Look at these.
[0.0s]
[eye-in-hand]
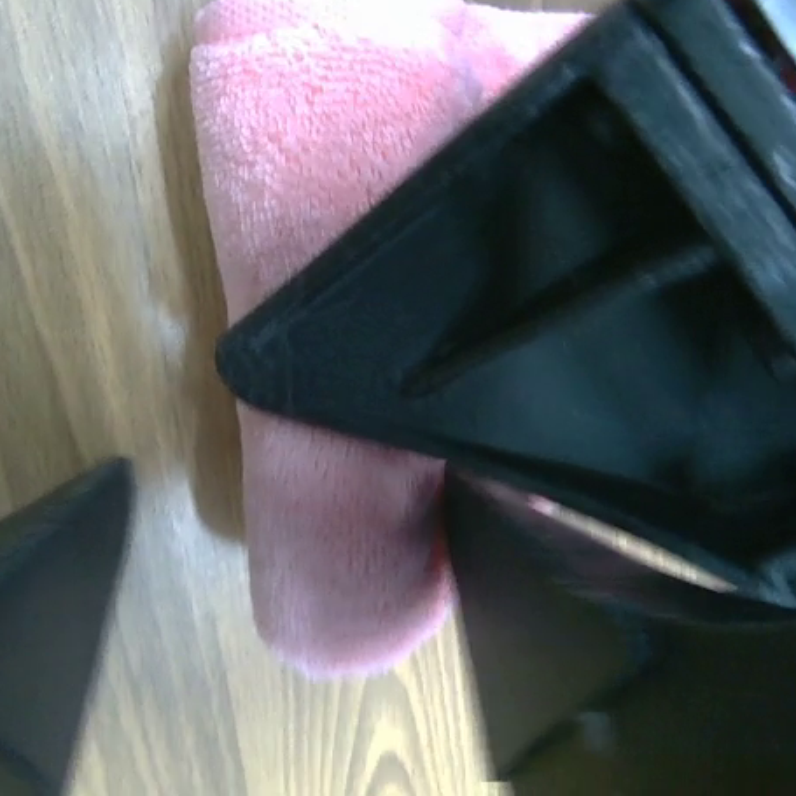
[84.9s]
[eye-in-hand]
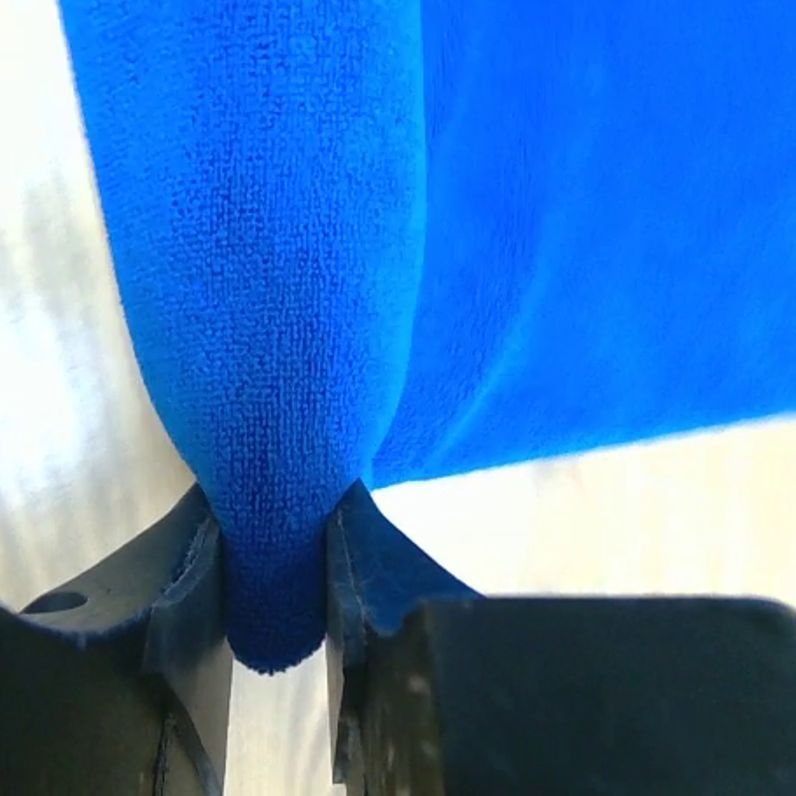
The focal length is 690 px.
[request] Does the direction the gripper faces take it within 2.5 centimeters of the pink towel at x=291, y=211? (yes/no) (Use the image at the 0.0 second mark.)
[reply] No
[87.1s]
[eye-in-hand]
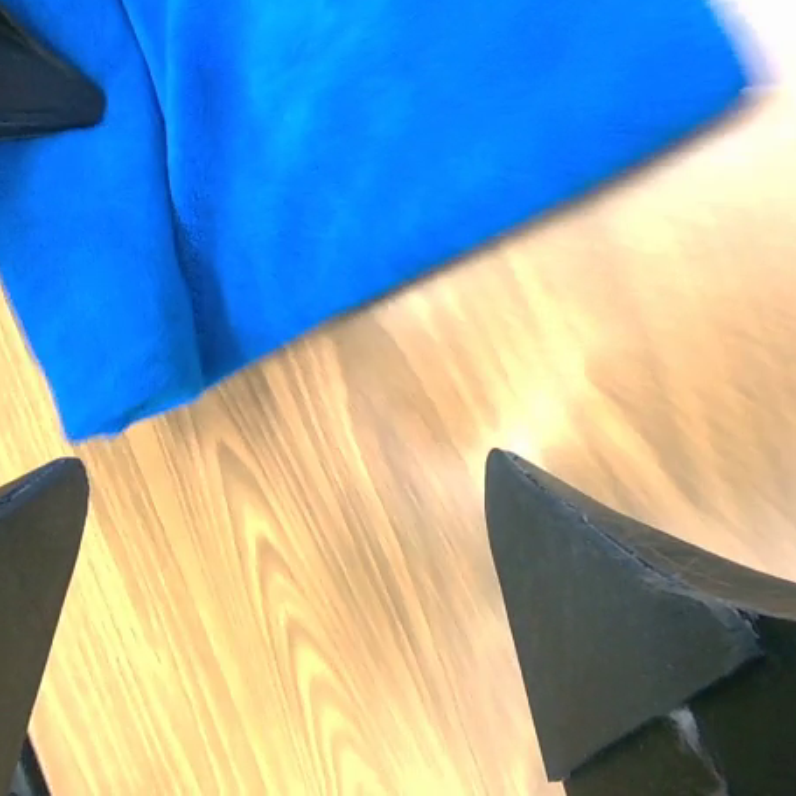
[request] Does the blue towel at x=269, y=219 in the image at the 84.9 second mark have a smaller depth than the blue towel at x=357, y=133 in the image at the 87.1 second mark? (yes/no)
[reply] Yes
